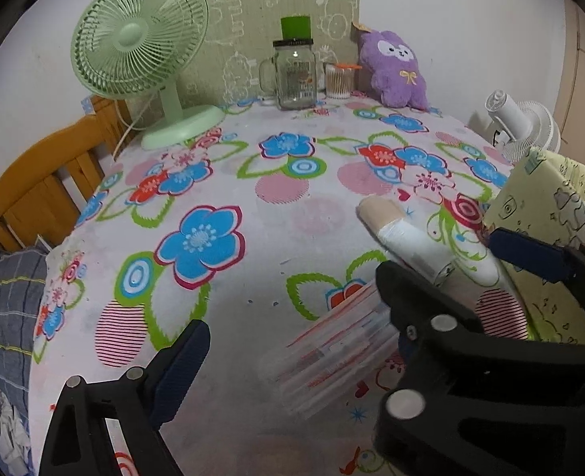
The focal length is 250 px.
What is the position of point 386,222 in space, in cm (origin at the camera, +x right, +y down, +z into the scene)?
(7.1, -1.3, 17.9)

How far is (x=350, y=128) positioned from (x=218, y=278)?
0.295 m

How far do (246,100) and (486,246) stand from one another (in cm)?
54.0

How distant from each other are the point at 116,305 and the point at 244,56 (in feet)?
1.738

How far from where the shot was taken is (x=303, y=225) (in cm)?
20.4

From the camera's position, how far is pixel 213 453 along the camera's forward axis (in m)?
0.092

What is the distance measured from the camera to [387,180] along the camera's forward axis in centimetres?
24.3

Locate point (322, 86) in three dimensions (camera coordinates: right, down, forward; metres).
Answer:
(0.065, -0.352, 0.495)

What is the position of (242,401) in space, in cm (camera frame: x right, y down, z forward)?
(-2.9, 9.1, 11.5)

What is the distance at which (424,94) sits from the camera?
1.367 feet

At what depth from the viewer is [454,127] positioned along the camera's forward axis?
1.213ft

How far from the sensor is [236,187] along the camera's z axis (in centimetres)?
25.1

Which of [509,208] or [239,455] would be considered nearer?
[239,455]

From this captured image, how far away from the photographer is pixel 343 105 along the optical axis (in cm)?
43.2

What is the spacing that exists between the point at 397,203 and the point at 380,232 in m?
0.057

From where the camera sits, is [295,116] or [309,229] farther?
[295,116]

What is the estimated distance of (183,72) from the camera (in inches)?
16.56

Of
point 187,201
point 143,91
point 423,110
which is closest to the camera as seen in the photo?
point 187,201

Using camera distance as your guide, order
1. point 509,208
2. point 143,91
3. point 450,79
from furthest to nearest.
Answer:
point 450,79, point 143,91, point 509,208

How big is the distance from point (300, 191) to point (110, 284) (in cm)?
20.3

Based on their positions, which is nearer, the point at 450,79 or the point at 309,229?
the point at 309,229

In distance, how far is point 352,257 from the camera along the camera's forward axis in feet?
0.583

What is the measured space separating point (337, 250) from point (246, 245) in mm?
71
